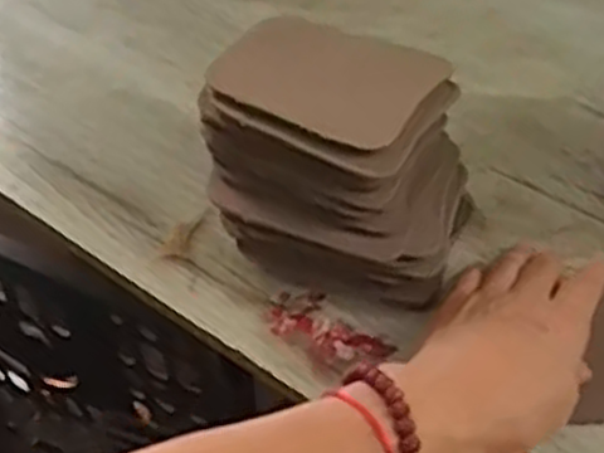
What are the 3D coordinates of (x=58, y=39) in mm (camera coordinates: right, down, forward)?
(-166, -127, 670)

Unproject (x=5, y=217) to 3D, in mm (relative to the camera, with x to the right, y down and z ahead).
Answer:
(-299, -9, 978)

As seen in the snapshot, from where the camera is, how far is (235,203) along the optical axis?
0.516 meters

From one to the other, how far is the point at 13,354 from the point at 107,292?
0.190m

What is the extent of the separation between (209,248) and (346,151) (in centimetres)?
12.2

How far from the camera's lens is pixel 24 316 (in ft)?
2.438

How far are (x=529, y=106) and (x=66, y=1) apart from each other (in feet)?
1.084

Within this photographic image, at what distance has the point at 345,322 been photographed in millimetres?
521

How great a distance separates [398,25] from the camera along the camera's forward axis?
2.170ft

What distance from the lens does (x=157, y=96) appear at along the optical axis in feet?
2.106

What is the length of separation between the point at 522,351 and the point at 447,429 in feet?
0.187

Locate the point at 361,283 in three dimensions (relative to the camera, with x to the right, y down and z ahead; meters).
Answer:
(0.033, 0.032, 0.530)

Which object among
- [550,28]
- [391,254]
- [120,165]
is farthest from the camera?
[550,28]

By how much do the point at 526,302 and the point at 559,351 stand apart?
3.5cm

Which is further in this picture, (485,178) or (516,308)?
(485,178)

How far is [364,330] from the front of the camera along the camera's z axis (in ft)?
1.697

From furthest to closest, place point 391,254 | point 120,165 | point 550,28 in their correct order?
point 550,28 > point 120,165 > point 391,254

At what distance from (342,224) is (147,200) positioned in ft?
0.477

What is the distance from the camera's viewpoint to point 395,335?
0.514 metres

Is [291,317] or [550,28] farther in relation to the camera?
[550,28]

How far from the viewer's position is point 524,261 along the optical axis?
50.0cm

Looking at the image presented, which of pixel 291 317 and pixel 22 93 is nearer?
pixel 291 317

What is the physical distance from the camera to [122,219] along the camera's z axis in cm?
57.2
